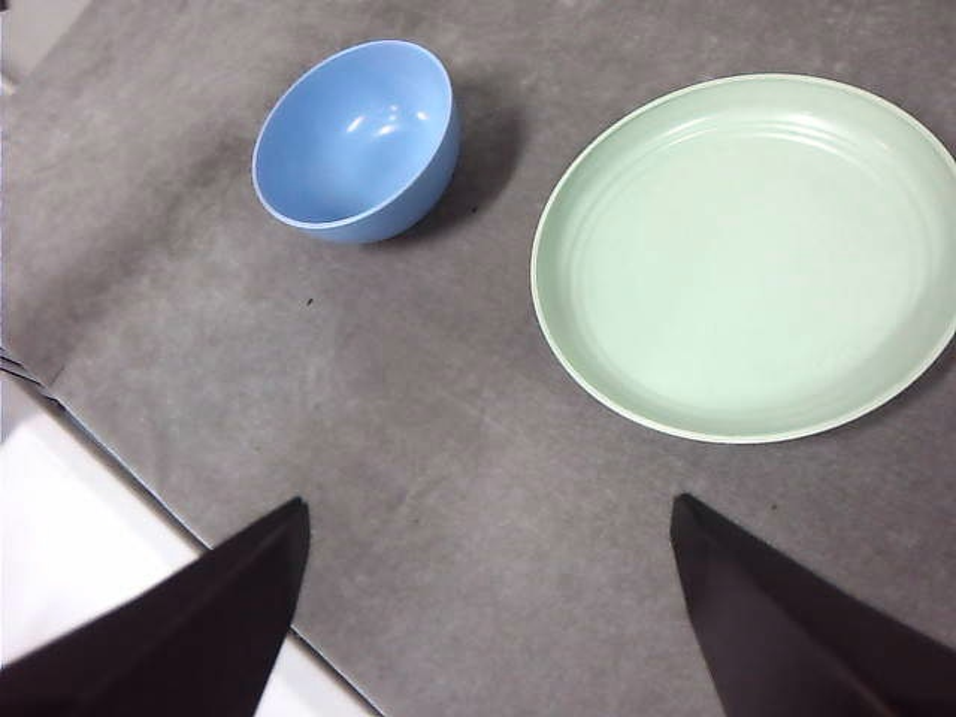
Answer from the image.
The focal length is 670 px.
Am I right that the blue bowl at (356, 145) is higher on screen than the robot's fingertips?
Yes.
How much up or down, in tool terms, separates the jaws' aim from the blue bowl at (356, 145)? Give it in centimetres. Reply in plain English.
Around 4.0 cm up, I think.
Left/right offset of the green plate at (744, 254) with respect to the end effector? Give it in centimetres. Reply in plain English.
12.9 cm right or so.
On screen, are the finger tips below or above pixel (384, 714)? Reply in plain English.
The finger tips appear above pixel (384, 714) in the 2D image.
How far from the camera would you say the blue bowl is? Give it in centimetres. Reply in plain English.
The camera is 45.9 cm from the blue bowl.
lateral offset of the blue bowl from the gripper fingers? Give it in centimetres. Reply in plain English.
Around 9.1 cm left.
